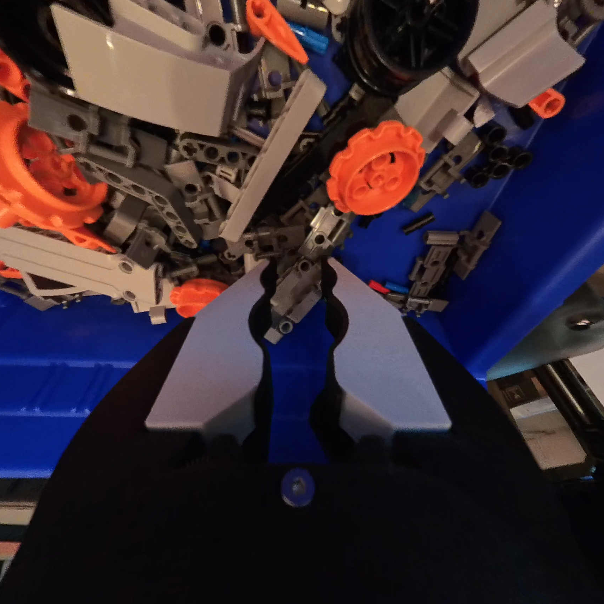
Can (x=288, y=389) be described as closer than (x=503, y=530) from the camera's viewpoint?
No

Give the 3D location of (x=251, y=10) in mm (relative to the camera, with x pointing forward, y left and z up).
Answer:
(79, 15, 86)

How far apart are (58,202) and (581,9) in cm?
17.6

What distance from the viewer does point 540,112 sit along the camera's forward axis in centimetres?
10.3

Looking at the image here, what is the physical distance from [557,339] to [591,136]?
0.497 feet

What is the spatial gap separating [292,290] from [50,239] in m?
0.107

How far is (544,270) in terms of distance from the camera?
0.384 ft

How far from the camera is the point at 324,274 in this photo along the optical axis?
0.408 ft

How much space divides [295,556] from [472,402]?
50 mm

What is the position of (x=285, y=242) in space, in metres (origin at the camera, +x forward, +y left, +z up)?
(0.138, 0.008, 0.030)

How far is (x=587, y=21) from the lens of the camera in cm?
8.6

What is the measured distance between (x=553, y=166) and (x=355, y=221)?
3.17 inches

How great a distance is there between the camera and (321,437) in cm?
14.3

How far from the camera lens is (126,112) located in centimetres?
8.4

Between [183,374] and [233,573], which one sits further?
[183,374]

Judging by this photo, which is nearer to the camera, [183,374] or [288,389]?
[183,374]

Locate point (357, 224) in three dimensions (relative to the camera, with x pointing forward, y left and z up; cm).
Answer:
(14.9, -2.9, 4.2)

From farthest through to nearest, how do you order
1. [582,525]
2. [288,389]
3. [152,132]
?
[582,525]
[288,389]
[152,132]

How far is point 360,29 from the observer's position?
73mm

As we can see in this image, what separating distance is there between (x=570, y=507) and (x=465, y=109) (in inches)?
15.02

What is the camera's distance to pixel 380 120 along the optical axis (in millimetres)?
99

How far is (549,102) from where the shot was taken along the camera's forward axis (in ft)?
0.339

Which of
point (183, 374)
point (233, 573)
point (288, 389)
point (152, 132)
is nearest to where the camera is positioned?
point (233, 573)
